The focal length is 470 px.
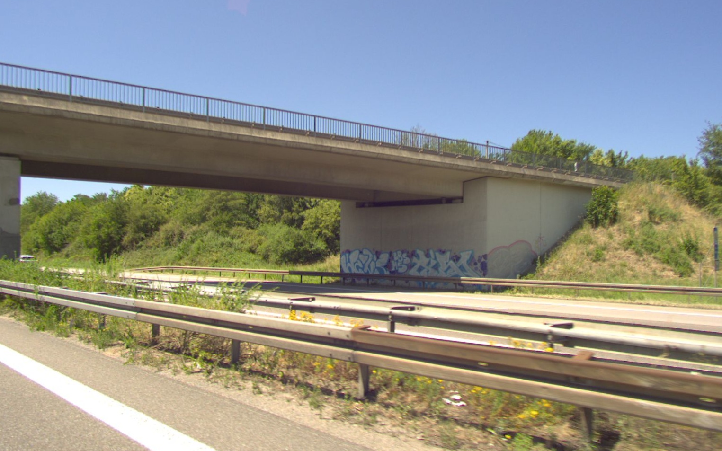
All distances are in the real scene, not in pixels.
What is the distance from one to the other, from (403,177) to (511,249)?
7.89 metres

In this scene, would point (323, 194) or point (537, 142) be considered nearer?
point (323, 194)

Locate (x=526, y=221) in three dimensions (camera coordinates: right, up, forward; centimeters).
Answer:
(995, 20, 2902)

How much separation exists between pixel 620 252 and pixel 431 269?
10.4 m

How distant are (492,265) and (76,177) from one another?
75.3 feet

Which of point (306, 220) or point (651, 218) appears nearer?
point (651, 218)

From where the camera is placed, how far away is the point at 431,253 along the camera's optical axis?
96.9ft

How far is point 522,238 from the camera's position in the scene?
28.8 metres

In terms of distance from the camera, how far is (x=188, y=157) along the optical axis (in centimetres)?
2040

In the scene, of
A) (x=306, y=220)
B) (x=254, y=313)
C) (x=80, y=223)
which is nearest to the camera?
(x=254, y=313)

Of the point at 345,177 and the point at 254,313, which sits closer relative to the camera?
the point at 254,313

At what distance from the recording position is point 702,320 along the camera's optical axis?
13412mm

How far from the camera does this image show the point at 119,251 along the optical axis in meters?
60.4

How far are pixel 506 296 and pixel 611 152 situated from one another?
45115mm

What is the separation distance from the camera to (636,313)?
50.6 ft

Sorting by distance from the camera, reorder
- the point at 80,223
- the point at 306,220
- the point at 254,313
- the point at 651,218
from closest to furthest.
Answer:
the point at 254,313 → the point at 651,218 → the point at 306,220 → the point at 80,223

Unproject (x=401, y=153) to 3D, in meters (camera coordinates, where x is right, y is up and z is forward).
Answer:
(1.95, 3.42, 23.48)

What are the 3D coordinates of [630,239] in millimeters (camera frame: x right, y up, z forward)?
(14949, -796, 27031)

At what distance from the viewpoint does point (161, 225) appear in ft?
194

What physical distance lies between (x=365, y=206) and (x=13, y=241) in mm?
21204

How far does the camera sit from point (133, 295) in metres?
11.3

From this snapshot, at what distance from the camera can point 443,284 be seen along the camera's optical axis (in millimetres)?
25268

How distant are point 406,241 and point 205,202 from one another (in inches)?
1264
